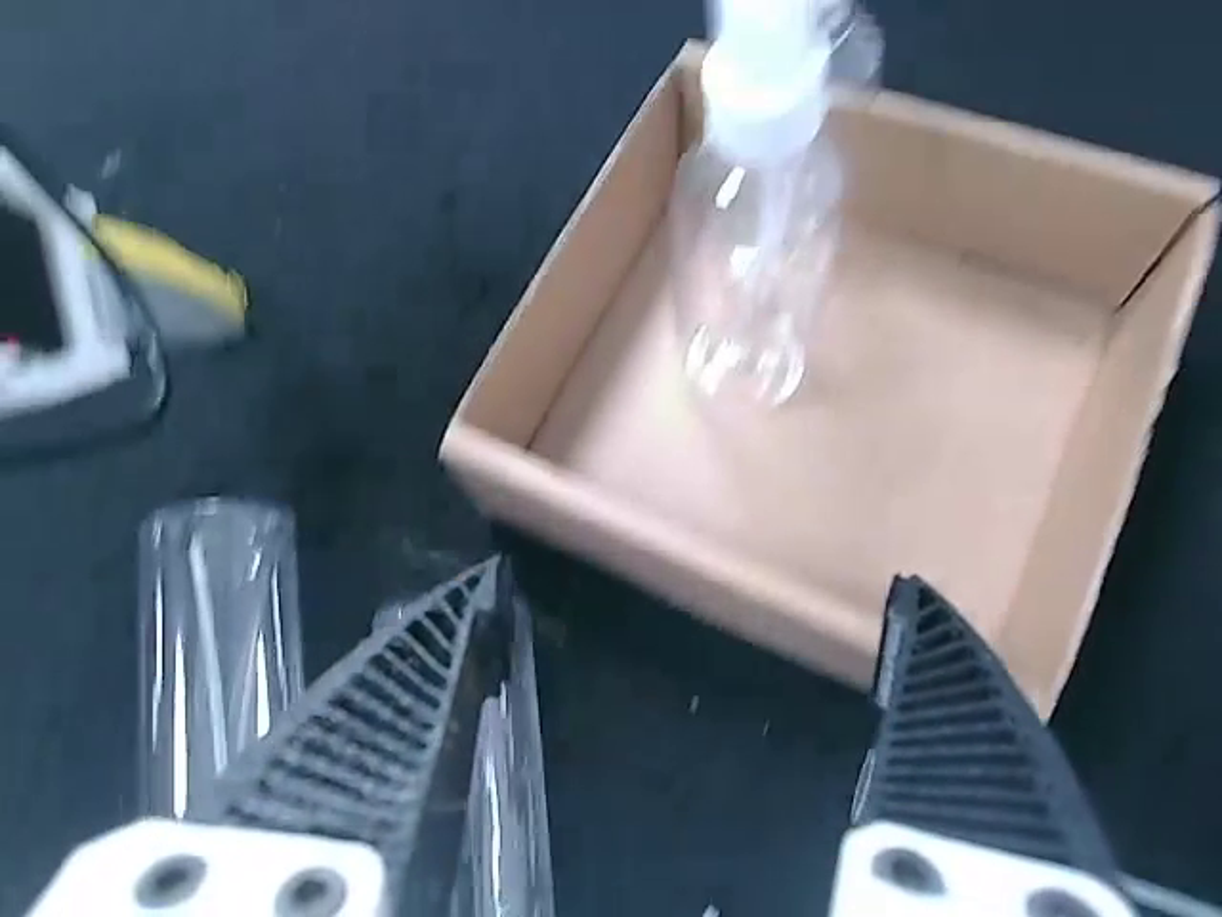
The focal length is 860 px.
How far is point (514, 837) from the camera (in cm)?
22.4
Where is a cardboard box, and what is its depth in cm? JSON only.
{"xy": [1007, 314], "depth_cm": 26.4}
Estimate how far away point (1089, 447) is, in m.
0.228
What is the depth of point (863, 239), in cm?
28.1
